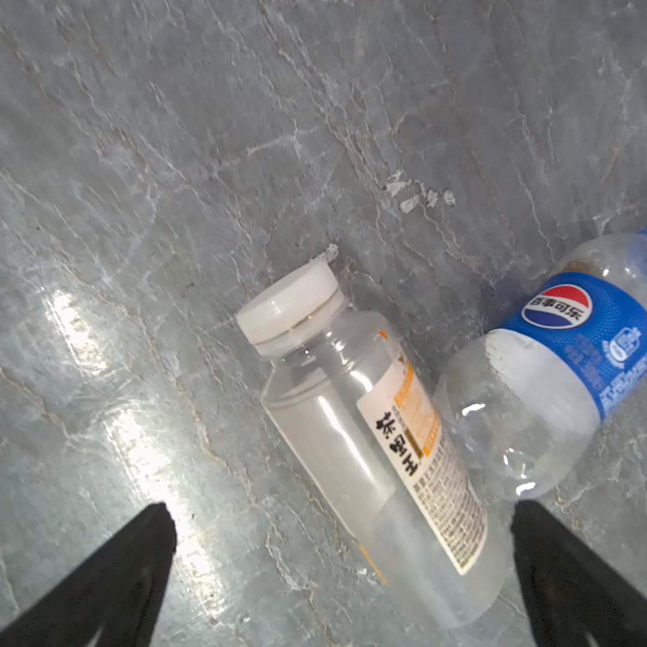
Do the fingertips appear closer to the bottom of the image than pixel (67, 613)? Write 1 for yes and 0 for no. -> 0
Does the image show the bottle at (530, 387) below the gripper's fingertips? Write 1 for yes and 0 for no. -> 0
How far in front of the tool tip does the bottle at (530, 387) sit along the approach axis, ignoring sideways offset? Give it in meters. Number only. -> 0.054
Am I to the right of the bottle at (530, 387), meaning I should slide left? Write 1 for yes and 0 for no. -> 0
